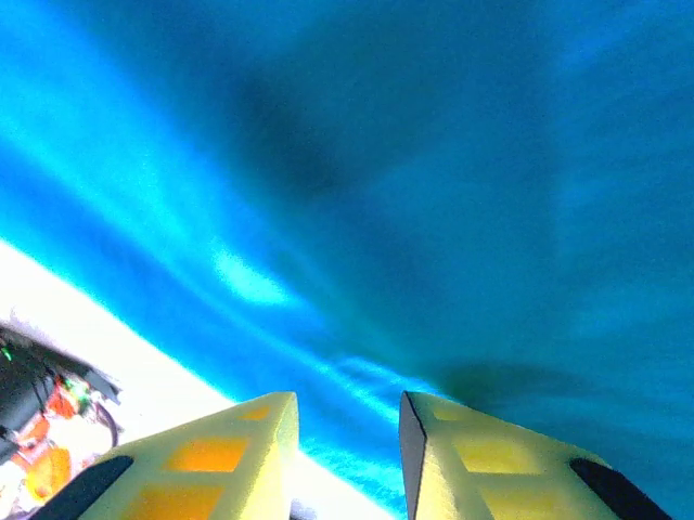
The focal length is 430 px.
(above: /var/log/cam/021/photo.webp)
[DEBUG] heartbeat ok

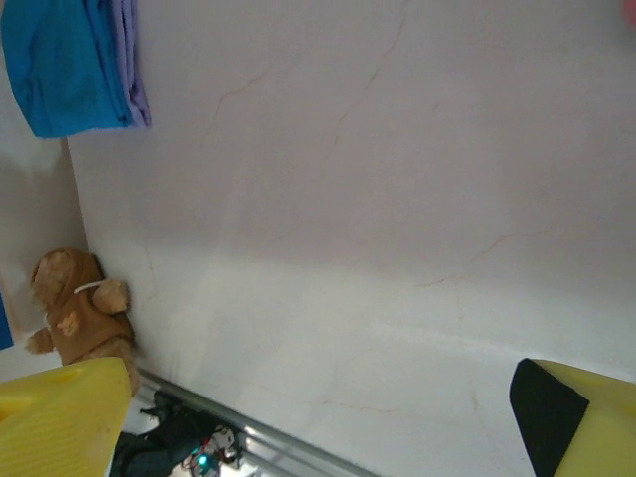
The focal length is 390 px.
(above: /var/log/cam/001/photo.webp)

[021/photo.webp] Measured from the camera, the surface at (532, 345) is 10.3 centimeters away.
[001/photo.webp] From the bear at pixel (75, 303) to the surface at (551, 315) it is 66.4 centimeters.
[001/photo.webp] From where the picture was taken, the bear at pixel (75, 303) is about 63.0 centimeters away.
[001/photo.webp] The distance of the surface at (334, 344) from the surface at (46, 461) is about 35.7 centimeters.
